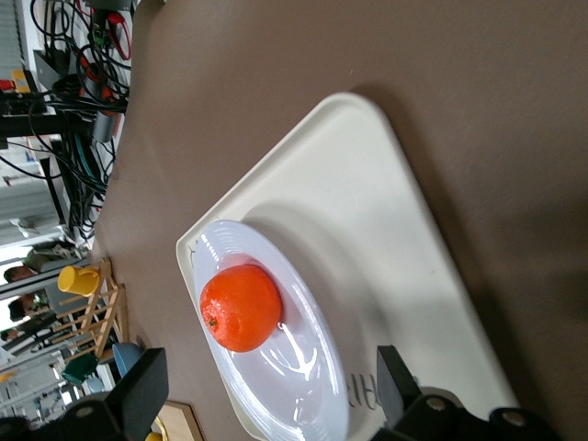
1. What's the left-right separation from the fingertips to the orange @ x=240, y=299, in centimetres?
About 3.4 centimetres left, I think.
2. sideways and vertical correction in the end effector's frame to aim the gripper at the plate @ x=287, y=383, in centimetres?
The gripper should go 0.3 centimetres right and 12.6 centimetres down.
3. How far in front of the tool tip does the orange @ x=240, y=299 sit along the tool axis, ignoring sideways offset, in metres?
About 0.126 metres, forward only.
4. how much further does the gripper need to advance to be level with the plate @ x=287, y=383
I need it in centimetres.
Something like 18.2 centimetres.
